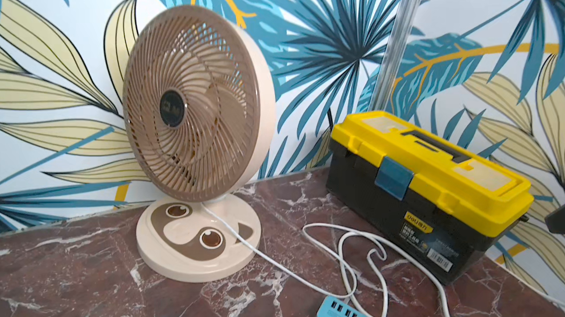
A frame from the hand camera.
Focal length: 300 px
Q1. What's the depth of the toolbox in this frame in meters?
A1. ~0.503 m

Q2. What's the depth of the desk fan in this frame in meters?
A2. ~0.362 m

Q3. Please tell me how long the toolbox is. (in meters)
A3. ~0.337 m

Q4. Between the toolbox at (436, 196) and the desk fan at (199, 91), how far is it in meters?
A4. ~0.409 m

